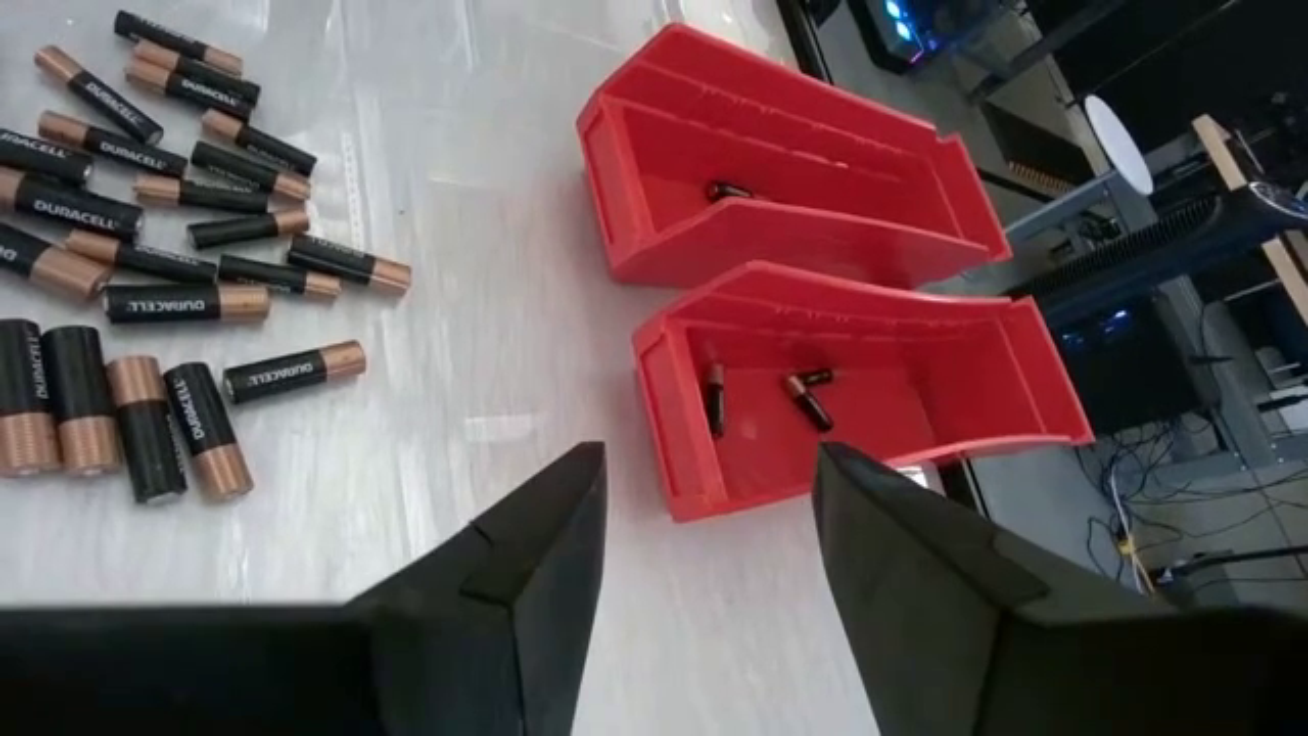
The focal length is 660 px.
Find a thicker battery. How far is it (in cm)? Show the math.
Position in the image: (193, 389)
Endpoints: (182, 366), (233, 498)
Span in pixels = √((233 − 182)² + (498 − 366)²) = 142 px
Actual span ≈ 4.9 cm
Depth = focal length × actual span ÷ span in pixels = 660 × 4.9 ÷ 142 = 22.8 cm
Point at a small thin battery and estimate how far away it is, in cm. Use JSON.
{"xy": [37, 154], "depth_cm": 22.7}
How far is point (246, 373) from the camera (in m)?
0.239
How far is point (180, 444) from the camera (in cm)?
22.8
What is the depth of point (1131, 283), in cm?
160.6
